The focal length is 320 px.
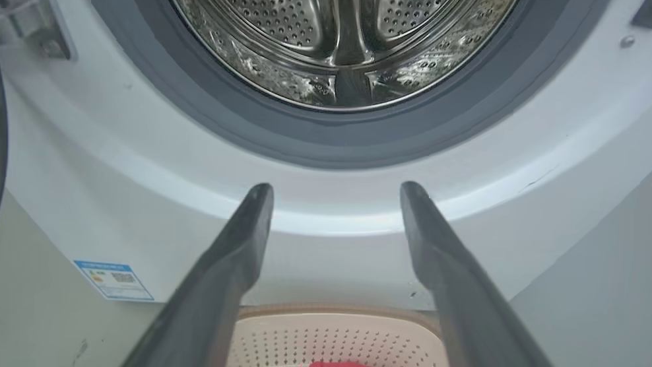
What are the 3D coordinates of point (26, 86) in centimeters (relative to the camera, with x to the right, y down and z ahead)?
(-22.0, -7.1, 24.1)

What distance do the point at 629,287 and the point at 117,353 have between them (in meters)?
0.877

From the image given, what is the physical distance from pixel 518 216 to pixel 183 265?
388 millimetres

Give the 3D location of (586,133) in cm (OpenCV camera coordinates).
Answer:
(22.2, -4.3, 26.4)

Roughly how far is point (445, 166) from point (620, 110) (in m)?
0.145

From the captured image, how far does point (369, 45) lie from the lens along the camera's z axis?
607 millimetres

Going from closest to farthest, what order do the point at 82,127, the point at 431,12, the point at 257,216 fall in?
1. the point at 257,216
2. the point at 82,127
3. the point at 431,12

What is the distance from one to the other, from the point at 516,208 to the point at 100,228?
434 millimetres

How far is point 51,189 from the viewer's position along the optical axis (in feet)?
1.039

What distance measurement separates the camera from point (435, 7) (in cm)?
55.8

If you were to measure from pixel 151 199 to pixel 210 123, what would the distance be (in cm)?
10.7

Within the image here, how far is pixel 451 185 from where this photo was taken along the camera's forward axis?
1.070 feet

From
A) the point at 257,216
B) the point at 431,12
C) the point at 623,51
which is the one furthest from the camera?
the point at 431,12

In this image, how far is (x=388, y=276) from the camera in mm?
424

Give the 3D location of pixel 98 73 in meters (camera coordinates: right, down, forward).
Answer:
(-0.172, -0.083, 0.251)

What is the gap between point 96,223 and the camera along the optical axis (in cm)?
35.5

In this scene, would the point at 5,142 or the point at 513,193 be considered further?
the point at 513,193

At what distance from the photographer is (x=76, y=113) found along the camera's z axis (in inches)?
10.67

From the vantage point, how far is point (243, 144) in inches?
11.68

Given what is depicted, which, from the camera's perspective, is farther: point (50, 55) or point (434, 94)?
point (434, 94)

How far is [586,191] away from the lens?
11.87 inches

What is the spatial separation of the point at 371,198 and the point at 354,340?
0.198 m

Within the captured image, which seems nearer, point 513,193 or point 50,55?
point 50,55
